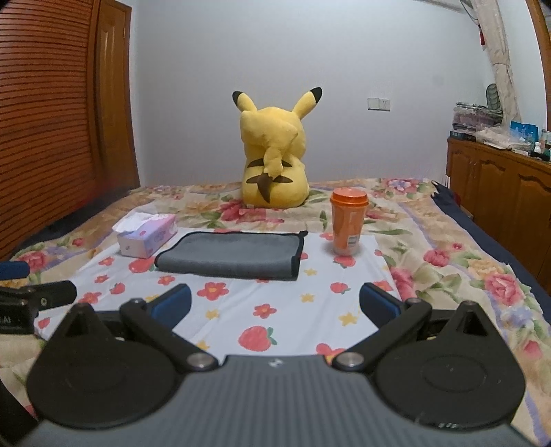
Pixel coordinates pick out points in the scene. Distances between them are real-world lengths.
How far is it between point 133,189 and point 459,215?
140.9 centimetres

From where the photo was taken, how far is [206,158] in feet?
6.192

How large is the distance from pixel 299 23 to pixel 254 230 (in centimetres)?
163.5

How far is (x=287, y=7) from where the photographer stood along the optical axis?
135.4cm

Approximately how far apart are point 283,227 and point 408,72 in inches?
63.82

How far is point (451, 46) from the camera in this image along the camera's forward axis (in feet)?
4.110

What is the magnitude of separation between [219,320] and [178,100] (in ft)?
6.197

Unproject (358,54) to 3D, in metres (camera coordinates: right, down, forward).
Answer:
(0.576, -1.220, 1.450)

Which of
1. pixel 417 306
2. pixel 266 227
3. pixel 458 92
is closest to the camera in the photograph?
pixel 417 306

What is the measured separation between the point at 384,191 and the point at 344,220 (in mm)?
602

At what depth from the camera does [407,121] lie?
158.5 cm

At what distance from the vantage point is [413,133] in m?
1.613

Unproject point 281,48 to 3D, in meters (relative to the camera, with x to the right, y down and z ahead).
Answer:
(0.027, -1.266, 1.499)

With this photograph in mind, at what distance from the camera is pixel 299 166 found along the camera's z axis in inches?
35.75

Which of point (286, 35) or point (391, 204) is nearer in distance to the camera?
point (391, 204)

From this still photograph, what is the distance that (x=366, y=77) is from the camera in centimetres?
151.1

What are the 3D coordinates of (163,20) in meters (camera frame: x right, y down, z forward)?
(-0.947, -1.696, 1.428)

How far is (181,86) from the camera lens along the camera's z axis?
1668 millimetres

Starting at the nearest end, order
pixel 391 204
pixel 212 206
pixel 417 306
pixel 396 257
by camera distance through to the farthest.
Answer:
pixel 417 306 → pixel 396 257 → pixel 391 204 → pixel 212 206

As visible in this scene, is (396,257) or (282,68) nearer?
(396,257)

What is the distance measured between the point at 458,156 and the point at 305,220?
4.872 ft

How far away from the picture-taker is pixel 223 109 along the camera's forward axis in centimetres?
172.3

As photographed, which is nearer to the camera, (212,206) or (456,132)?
(212,206)
